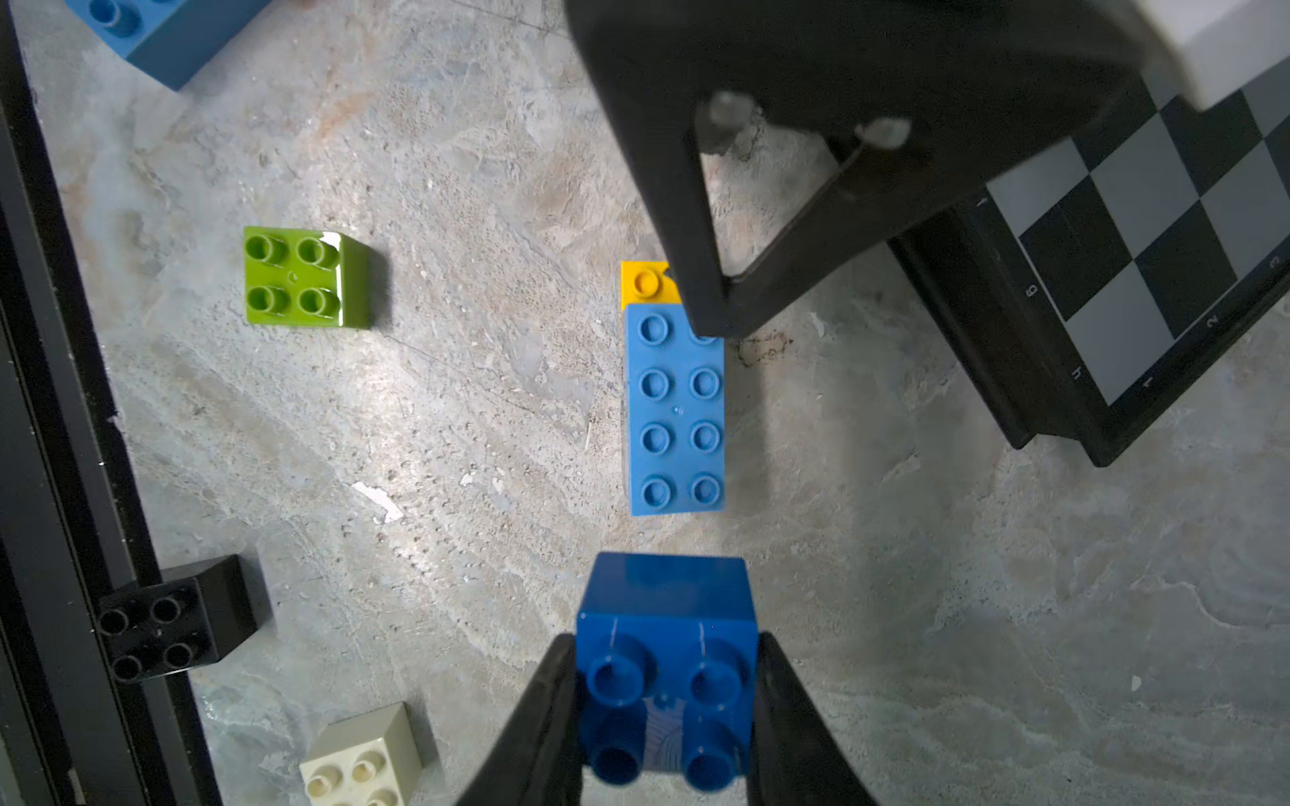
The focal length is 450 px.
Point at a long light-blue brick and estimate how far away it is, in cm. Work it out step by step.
Pixel: (674, 412)
Opposite edges: (628, 409), (724, 408)
Apparent size = √((724 − 628)² + (409 − 408)²) = 96 px
Real size ≈ 3.0 cm
Depth = focal length × real size ÷ apparent size = 450 × 3.0 ÷ 96 = 14.1 cm
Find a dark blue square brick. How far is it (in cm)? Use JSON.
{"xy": [666, 671], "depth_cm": 7.8}
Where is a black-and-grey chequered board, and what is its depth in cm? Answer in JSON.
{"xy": [1152, 244], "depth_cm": 19.1}
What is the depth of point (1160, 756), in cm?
27.0
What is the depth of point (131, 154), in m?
0.164
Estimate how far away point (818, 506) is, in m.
0.218
